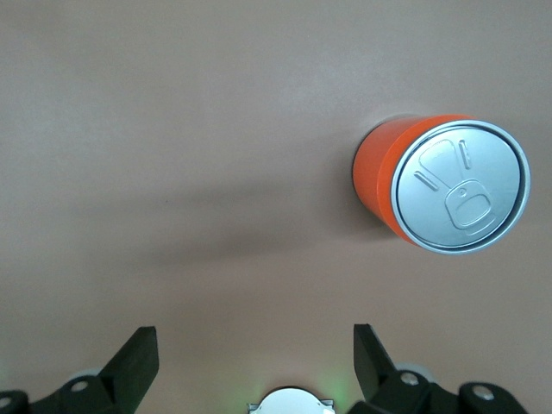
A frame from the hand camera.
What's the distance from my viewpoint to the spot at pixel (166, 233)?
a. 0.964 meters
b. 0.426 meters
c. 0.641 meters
c. 0.641 meters
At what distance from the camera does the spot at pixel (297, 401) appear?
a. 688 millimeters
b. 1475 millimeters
a. 688 millimeters
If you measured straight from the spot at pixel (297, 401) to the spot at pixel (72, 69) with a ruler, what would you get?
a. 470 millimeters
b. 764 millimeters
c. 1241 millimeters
b. 764 millimeters
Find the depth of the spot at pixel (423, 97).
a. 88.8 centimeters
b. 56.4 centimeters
b. 56.4 centimeters
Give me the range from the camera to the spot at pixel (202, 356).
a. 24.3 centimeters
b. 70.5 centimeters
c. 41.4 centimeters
b. 70.5 centimeters
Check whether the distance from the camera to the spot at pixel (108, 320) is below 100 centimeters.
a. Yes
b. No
a. Yes
